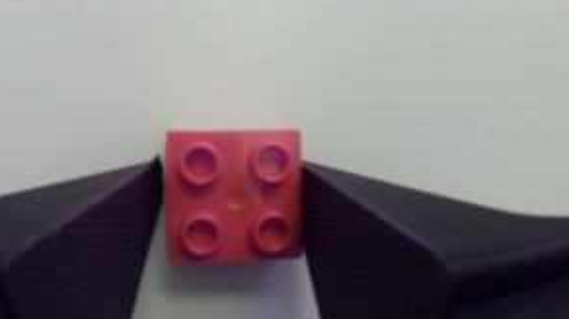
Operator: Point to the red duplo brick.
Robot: (x=234, y=199)
